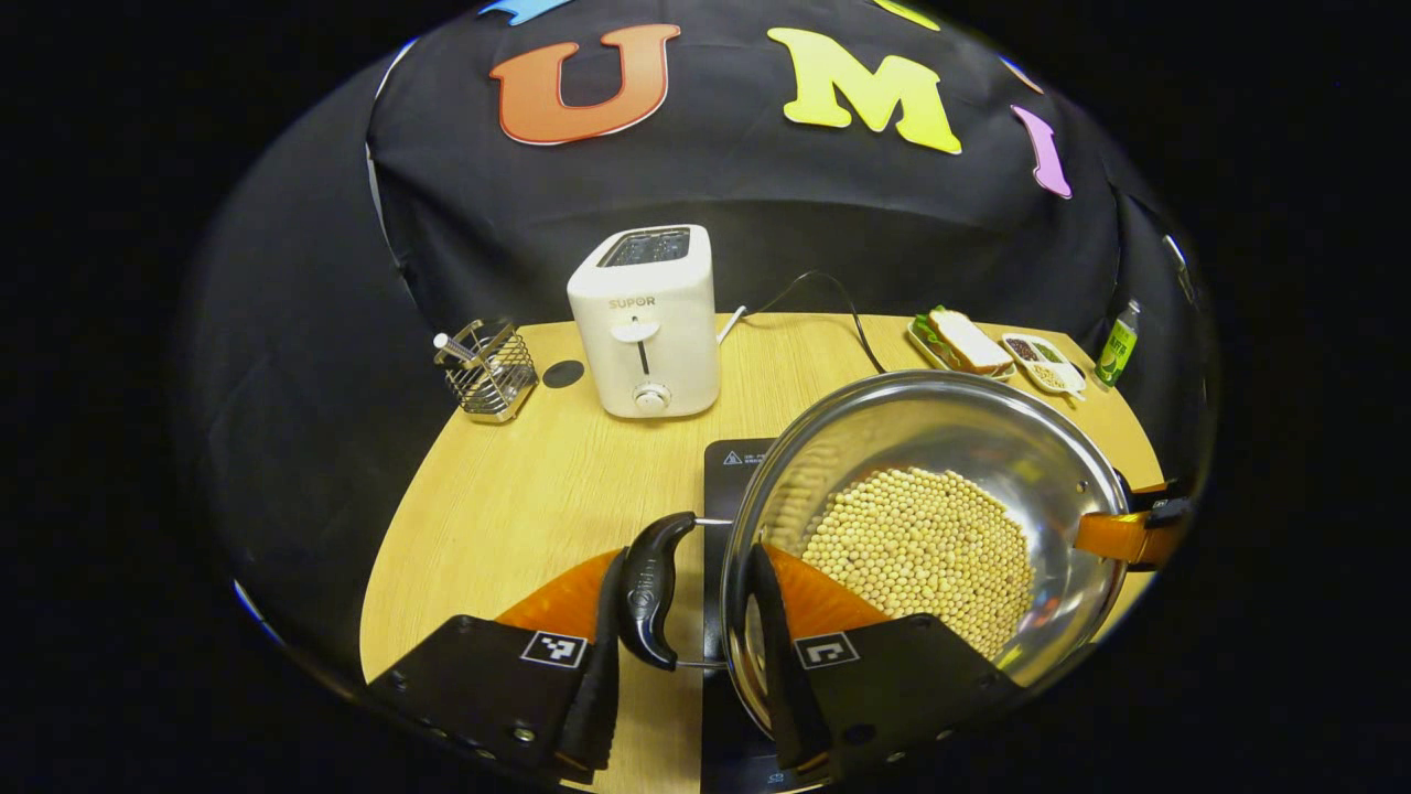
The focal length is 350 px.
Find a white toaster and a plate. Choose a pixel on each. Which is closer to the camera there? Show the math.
White toaster: pixel (639, 285), depth ≈ 23.0 cm
Plate: pixel (928, 354), depth ≈ 39.2 cm
Depths: 23.0 < 39.2
Closer to the camera: white toaster
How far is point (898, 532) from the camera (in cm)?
18.2
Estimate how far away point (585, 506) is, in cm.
25.5
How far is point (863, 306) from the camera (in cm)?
55.5
